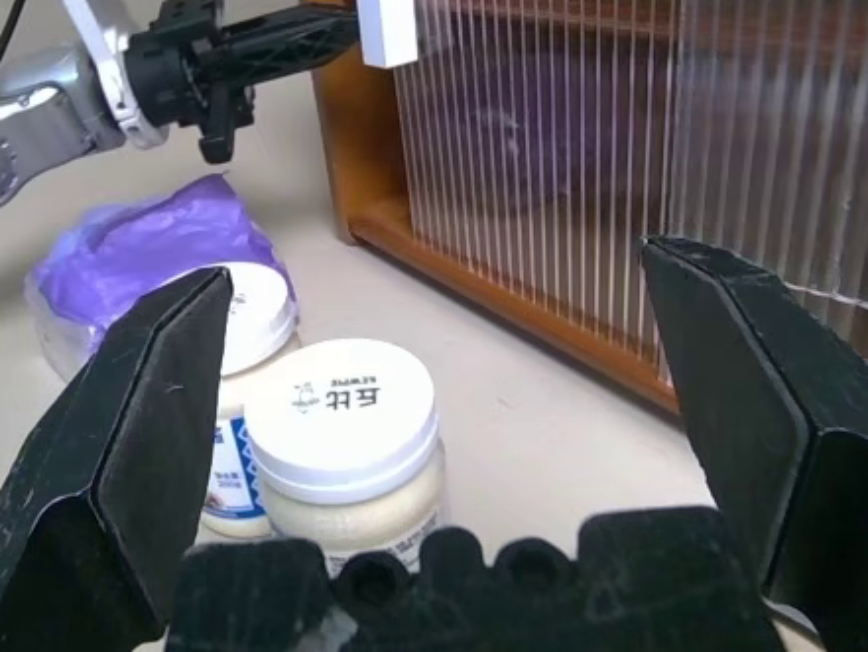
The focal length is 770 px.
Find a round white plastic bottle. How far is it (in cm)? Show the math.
Position in the image: (341, 420)
Edges: (258, 472), (439, 443)
Size in the image = √((439 - 258)² + (472 - 443)²) = 183 px
Real size ≈ 4.7 cm
Depth = focal length × real size / size in the image = 770 × 4.7 / 183 = 19.8 cm
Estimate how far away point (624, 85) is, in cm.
28.5
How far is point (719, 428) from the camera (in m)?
0.084
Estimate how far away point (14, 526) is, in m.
0.064
